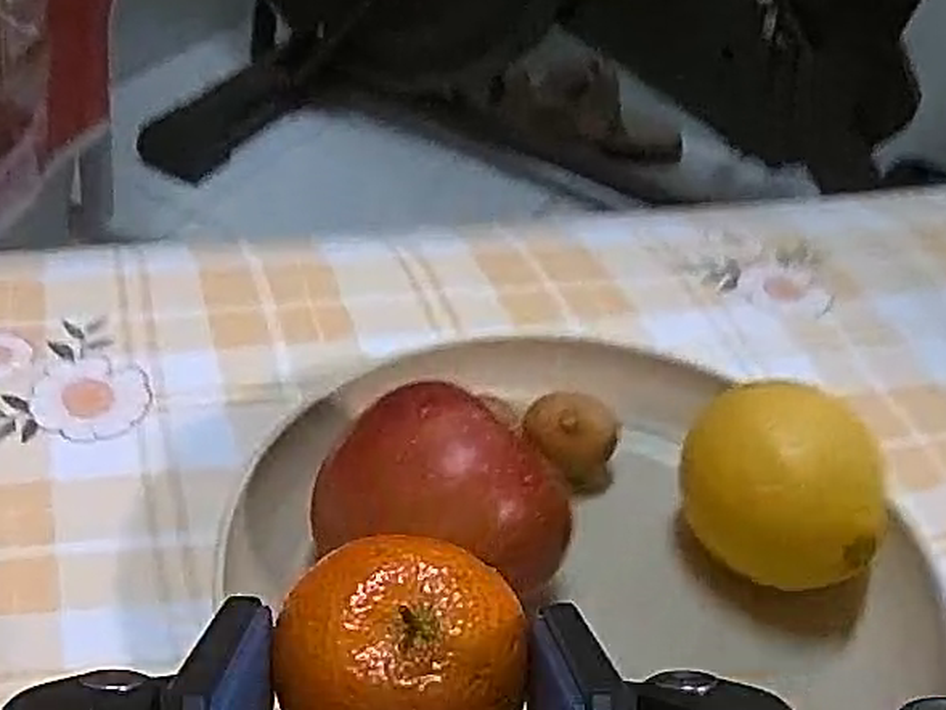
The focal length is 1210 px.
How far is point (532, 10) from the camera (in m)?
1.313
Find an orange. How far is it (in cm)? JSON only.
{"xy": [403, 636], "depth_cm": 13.8}
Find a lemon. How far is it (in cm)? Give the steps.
Location: (779, 471)
Edge pixels: (782, 383), (782, 590)
Size in the image = 590 - 383 = 207 px
Physical size: about 5.6 cm
Distance from the camera = focal length * physical size / size in the image = 1210 * 5.6 / 207 = 32.7 cm
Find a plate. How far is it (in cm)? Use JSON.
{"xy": [850, 651], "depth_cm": 31.2}
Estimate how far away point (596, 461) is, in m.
0.347
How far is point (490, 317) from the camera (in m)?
0.430
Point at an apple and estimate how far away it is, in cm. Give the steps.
Location: (431, 463)
Edge pixels: (329, 454), (570, 513)
Size in the image = sqrt((570 - 329)^2 + (513 - 454)^2) = 248 px
Physical size: about 6.1 cm
Distance from the camera = focal length * physical size / size in the image = 1210 * 6.1 / 248 = 29.8 cm
